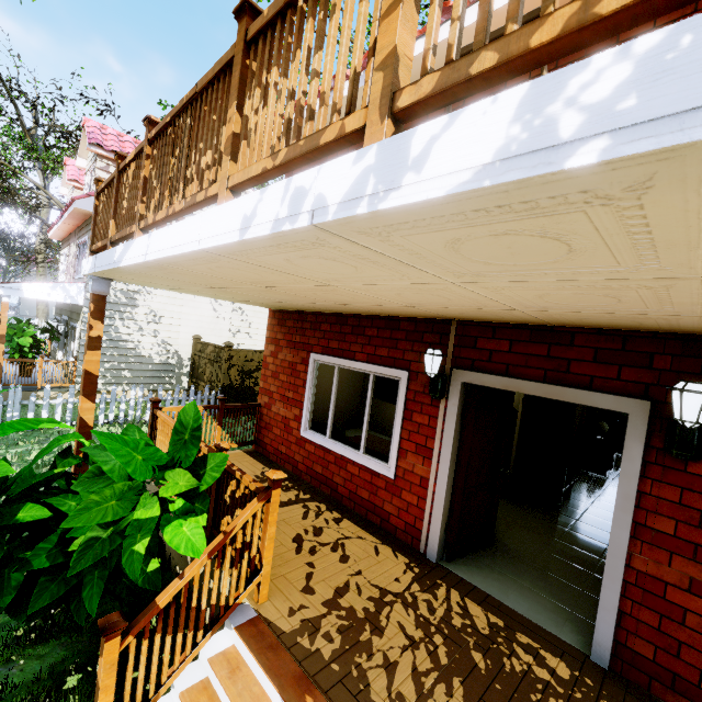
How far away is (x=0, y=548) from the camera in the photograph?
8.20 feet

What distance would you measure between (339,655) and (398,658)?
1.53 feet

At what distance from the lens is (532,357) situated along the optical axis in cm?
349

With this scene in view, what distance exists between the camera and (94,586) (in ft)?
8.75

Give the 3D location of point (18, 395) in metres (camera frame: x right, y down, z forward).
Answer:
(-7.83, 1.05, 8.26)

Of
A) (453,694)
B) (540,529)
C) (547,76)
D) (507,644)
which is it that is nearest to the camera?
(547,76)

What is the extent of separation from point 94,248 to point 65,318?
12.5m

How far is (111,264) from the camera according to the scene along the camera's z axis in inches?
136

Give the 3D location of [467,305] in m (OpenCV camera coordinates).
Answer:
(0.92, -0.36, 2.76)

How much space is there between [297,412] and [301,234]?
4996 millimetres

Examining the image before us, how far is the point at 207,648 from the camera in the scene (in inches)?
111

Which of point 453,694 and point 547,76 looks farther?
point 453,694

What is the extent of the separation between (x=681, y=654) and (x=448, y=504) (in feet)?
6.69

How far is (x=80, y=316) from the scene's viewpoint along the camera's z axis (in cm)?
1157

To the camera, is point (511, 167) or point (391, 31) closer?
point (511, 167)

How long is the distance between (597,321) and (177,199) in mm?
3267

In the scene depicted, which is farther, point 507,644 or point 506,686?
point 507,644

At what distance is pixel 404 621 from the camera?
3117mm

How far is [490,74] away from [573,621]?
4522 millimetres

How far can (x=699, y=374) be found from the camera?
8.71 ft

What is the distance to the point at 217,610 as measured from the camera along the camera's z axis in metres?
3.52

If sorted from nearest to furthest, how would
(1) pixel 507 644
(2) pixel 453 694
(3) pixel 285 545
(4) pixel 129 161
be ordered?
(2) pixel 453 694 → (1) pixel 507 644 → (4) pixel 129 161 → (3) pixel 285 545

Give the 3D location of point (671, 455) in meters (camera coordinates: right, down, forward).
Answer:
(2.50, 0.81, 2.73)
